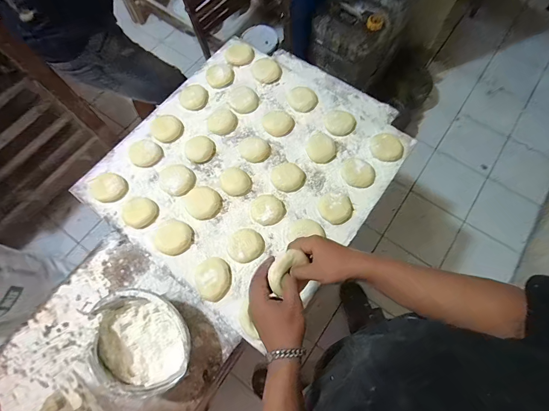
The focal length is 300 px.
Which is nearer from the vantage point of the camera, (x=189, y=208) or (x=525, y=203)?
(x=189, y=208)

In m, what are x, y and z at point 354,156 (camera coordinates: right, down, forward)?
(0.190, -0.116, 0.700)

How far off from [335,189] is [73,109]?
4.462 feet

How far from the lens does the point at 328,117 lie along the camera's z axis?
0.738 meters

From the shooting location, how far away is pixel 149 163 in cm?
73.0

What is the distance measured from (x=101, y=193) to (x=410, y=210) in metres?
1.440

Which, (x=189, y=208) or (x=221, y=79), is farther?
(x=221, y=79)

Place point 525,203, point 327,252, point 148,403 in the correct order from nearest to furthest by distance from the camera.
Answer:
point 327,252, point 148,403, point 525,203

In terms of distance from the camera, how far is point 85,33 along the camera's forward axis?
3.128 ft

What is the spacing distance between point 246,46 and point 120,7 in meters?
1.963

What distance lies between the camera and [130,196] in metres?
0.702

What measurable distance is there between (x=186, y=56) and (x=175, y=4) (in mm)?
309

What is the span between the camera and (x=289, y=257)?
18.69 inches

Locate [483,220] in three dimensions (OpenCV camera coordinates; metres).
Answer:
(1.241, 0.086, 1.725)

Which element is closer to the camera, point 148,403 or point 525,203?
point 148,403

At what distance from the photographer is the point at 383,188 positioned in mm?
663

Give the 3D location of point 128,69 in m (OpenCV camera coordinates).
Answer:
(-0.505, -0.474, 1.075)

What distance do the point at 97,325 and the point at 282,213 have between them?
41.6cm

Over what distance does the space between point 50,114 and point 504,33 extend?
2.674 metres

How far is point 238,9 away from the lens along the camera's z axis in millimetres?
2201

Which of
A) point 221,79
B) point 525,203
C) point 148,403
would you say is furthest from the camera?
point 525,203

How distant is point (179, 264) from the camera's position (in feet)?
2.115

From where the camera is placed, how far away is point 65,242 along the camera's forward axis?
164.8 cm
